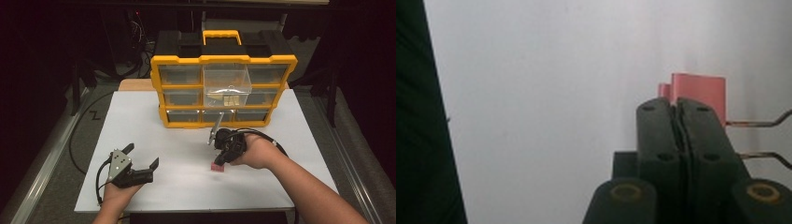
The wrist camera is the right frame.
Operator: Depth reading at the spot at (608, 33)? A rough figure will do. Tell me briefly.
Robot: Maybe 18 cm.
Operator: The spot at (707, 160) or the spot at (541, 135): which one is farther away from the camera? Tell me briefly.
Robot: Probably the spot at (541, 135).
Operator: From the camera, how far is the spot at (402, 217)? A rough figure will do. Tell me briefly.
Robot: Estimated at 29 cm.
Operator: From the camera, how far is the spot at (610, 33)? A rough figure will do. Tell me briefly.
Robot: Roughly 18 cm.
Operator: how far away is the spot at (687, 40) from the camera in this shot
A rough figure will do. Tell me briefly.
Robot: It's 17 cm away.
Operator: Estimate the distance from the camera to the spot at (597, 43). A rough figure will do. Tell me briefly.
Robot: Close to 18 cm.
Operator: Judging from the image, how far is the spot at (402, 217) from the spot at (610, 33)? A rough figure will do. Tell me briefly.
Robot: I'd say 21 cm.
